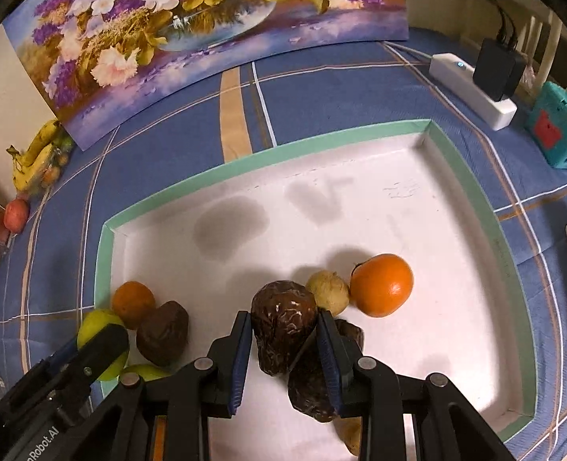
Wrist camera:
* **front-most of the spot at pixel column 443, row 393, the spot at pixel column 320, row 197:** the spot at pixel column 443, row 393
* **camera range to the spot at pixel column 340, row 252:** 15.2 cm
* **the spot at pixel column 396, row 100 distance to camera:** 20.1 cm
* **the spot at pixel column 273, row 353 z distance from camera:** 10.4 cm
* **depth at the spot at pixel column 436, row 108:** 19.1 cm
